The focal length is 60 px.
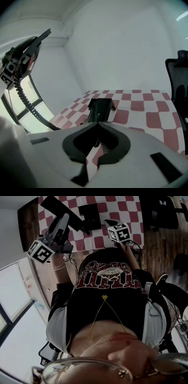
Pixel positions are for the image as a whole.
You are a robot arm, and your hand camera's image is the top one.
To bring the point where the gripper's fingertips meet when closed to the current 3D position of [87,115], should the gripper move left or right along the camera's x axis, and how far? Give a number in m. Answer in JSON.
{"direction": "left", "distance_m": 0.042}

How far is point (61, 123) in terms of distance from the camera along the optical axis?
337 millimetres

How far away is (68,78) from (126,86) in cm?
142.7

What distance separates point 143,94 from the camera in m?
0.296

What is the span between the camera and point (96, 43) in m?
0.802

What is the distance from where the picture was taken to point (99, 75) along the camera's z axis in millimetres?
1125

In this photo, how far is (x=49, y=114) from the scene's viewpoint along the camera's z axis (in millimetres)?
1264

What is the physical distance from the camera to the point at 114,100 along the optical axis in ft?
1.207

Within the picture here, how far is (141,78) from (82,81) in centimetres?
134.0

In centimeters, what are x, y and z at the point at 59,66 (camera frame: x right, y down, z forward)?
(-87.7, -68.6, 123.8)

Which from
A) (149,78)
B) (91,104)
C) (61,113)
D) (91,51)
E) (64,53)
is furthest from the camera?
(64,53)

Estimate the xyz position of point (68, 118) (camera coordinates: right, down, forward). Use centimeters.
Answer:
(-18.8, 17.8, 36.6)

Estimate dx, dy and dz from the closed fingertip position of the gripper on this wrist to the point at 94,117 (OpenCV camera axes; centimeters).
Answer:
(0.0, 4.1, 10.5)

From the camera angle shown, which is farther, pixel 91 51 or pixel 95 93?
pixel 91 51

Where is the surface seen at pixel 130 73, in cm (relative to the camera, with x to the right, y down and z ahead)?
(58.7, -33.7, 77.3)

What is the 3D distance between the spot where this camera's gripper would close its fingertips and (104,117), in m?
0.098

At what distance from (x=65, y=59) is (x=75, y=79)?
0.652m

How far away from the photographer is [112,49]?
730 mm

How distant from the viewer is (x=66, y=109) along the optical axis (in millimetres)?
500

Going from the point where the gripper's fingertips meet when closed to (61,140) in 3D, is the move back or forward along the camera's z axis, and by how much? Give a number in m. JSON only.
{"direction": "back", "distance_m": 0.063}

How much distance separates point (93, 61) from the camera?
3.365 ft

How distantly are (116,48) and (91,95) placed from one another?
83.8cm

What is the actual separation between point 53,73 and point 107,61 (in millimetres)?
1215

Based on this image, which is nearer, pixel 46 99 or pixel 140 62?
pixel 140 62

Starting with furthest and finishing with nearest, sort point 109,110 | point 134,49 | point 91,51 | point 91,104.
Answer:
point 91,51 → point 134,49 → point 91,104 → point 109,110

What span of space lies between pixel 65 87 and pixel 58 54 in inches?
35.87

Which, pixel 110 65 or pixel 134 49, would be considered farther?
pixel 110 65
